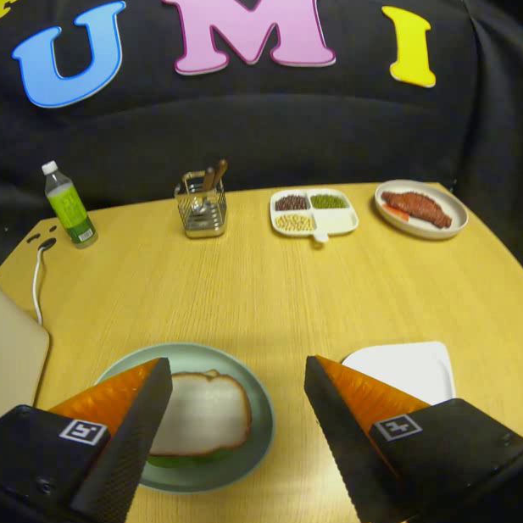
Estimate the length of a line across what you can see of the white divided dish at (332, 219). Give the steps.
Physical span ~ 16.6 cm
Edge pixels: (269, 215), (357, 215)
Span in pixels = 357 - 269 = 88 px
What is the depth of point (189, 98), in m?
0.521
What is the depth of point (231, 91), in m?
0.514
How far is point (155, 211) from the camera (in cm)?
64.5
